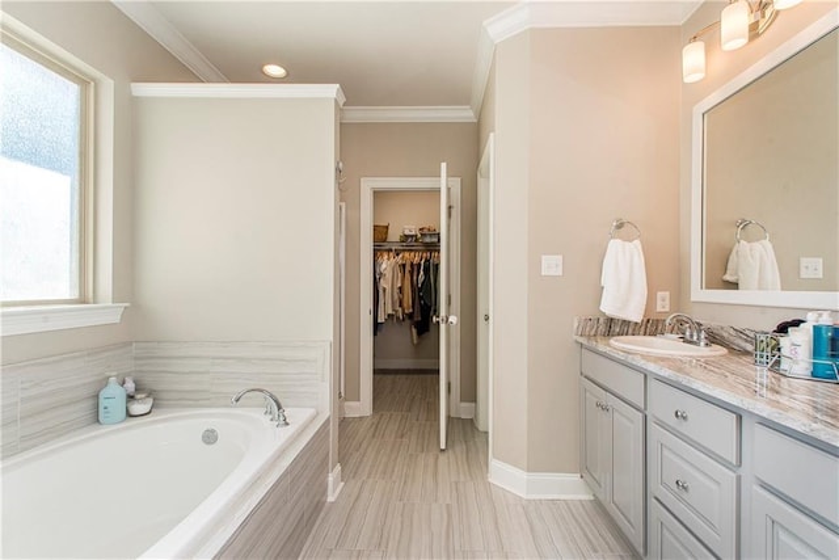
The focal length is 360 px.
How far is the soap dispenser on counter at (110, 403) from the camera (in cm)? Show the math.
Opposite edges: (112, 375), (112, 424)
True size ≈ 24.2 cm
Apparent size = 424 - 375 = 49 px
Distance = focal length · true size / apparent size = 360 · 24.2 / 49 = 177.8 cm
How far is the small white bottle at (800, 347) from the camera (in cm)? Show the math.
Opposite edges: (802, 324), (802, 376)
True size ≈ 16.3 cm
Apparent size = 376 - 324 = 52 px
Distance = focal length · true size / apparent size = 360 · 16.3 / 52 = 112.8 cm
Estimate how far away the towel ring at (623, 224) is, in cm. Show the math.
Opposite edges: (609, 232), (641, 232)
True size ≈ 17.2 cm
Apparent size = 641 - 609 = 32 px
Distance = focal length · true size / apparent size = 360 · 17.2 / 32 = 193.5 cm
